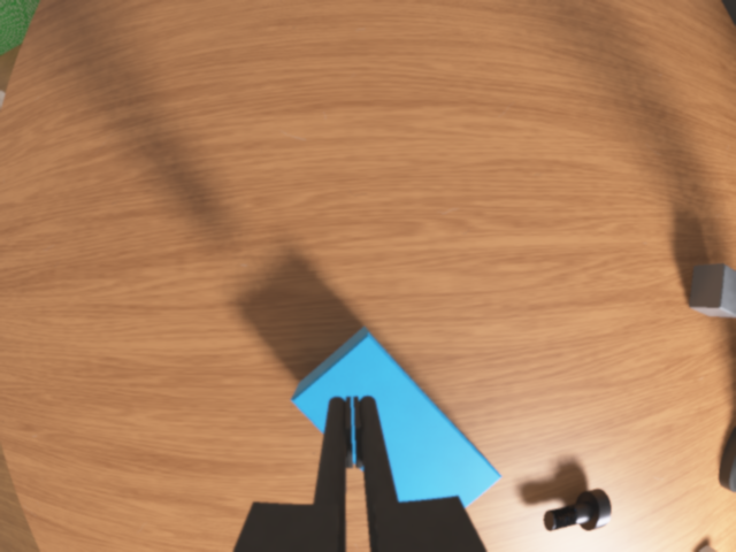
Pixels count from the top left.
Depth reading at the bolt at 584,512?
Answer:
~17.9cm
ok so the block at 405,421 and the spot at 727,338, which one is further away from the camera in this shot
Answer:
The spot at 727,338
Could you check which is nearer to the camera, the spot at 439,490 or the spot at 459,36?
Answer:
The spot at 439,490
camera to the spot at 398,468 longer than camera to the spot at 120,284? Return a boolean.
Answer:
False
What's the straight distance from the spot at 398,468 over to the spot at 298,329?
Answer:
~9.0cm
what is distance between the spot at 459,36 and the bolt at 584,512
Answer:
~33.1cm
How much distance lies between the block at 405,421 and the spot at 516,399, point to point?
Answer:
~8.2cm
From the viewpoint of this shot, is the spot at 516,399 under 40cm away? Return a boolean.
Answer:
True
